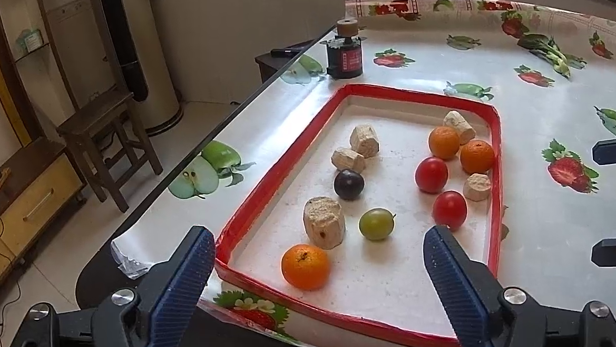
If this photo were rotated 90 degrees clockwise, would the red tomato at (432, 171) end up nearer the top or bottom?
bottom

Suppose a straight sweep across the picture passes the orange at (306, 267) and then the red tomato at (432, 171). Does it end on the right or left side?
right

